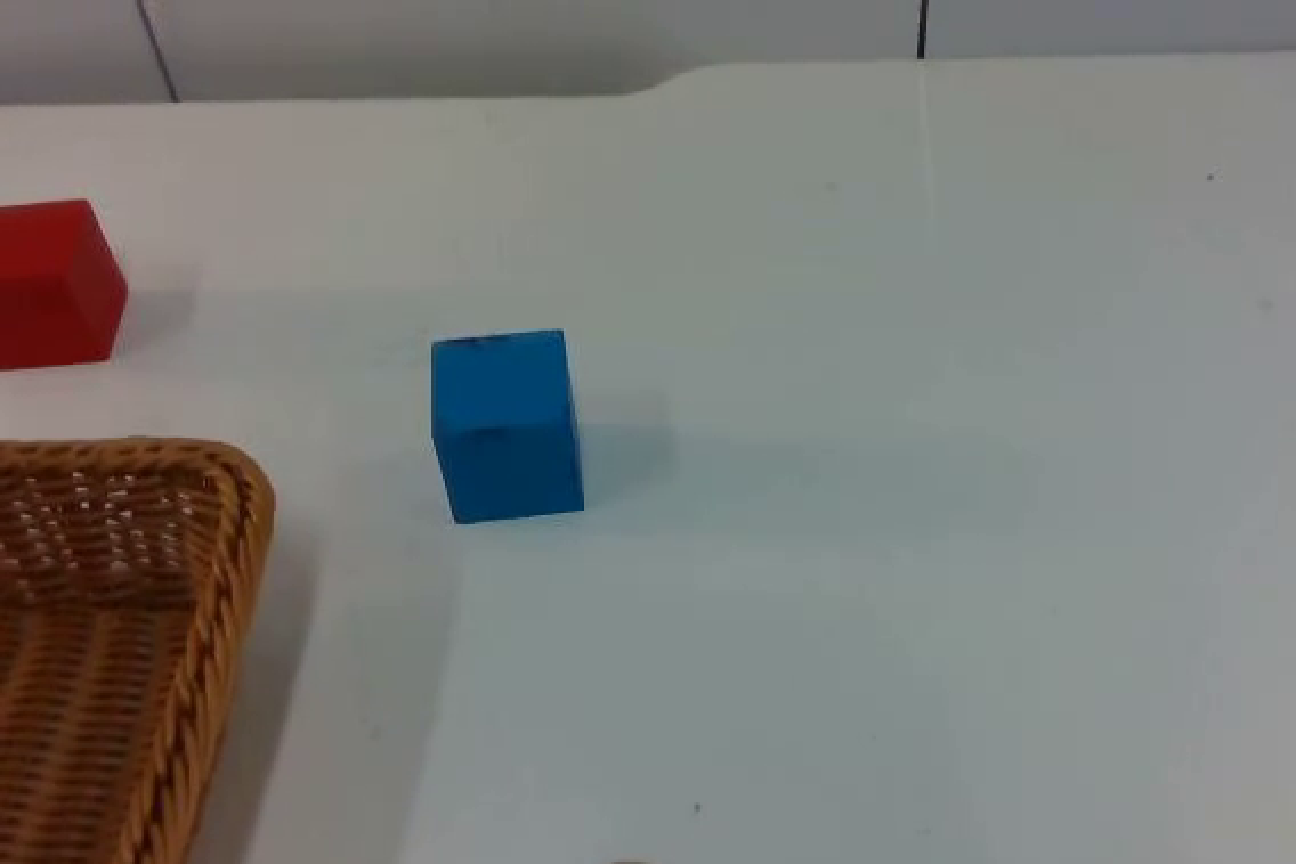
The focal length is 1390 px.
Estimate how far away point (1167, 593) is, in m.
0.49
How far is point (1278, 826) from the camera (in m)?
0.43
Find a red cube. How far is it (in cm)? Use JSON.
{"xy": [62, 290], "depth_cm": 56.4}
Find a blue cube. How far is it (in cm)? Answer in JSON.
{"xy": [505, 427], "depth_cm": 49.0}
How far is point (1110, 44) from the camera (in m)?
0.73
